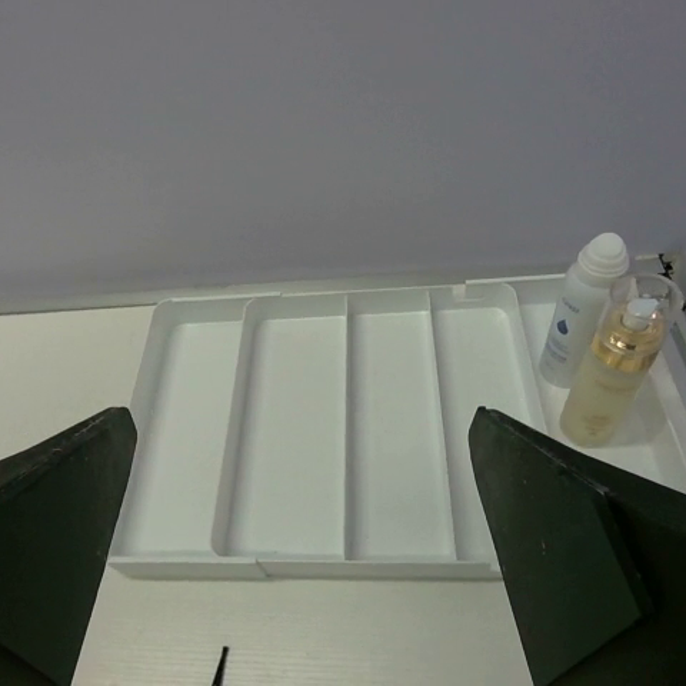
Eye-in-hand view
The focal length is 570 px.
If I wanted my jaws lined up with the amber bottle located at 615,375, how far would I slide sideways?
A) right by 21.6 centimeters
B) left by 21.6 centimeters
A
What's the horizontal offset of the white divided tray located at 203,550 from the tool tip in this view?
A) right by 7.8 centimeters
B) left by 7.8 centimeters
B
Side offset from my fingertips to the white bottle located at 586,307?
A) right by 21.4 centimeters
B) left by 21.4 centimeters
A
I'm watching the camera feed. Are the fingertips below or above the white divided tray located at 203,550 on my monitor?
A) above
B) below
A
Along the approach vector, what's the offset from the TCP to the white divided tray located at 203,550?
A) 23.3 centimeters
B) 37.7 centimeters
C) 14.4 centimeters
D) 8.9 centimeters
D
